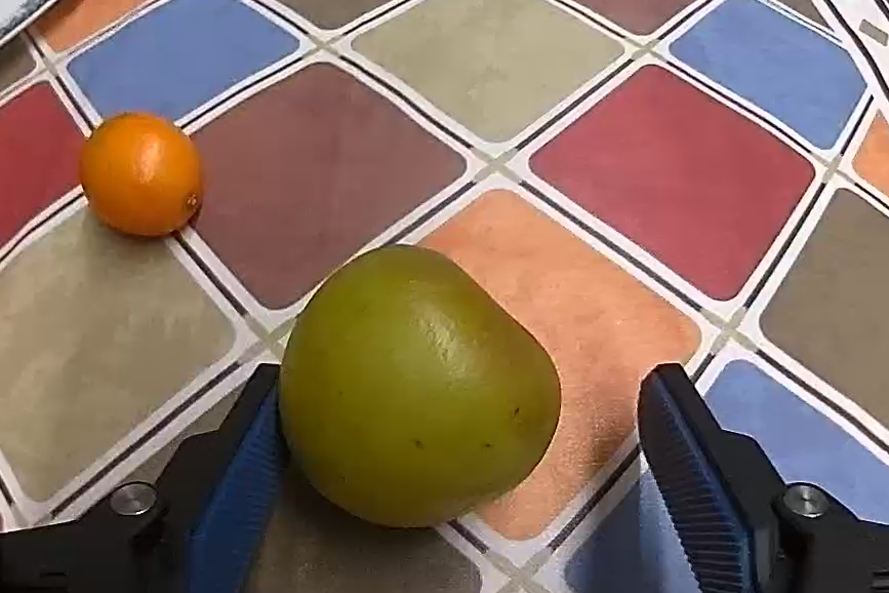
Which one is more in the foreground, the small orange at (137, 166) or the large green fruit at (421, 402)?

Between the small orange at (137, 166) and the large green fruit at (421, 402), the one more in the foreground is the large green fruit.

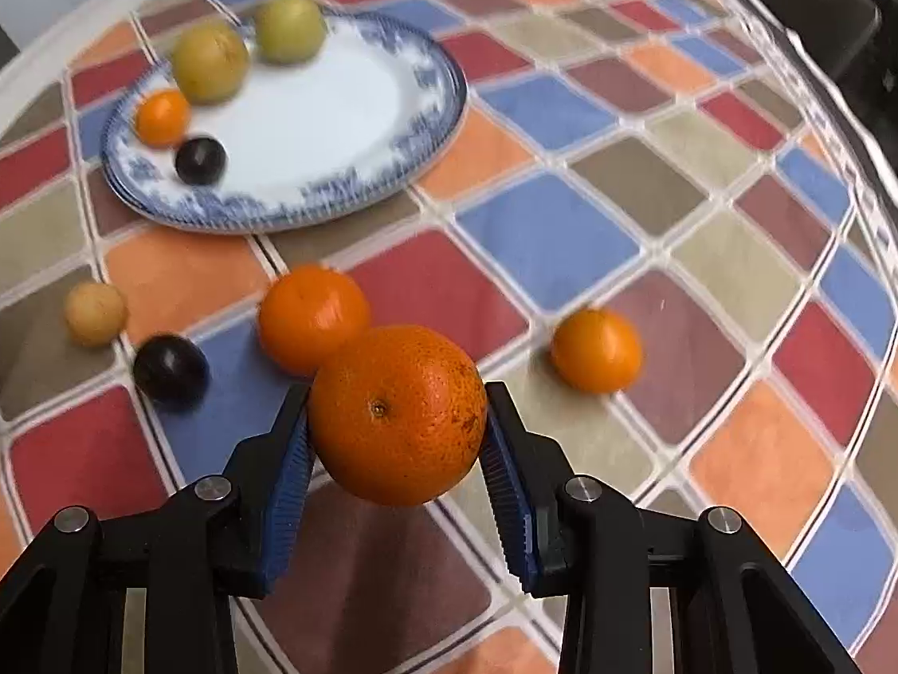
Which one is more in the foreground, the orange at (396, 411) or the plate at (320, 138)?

Between the orange at (396, 411) and the plate at (320, 138), the one more in the foreground is the orange.

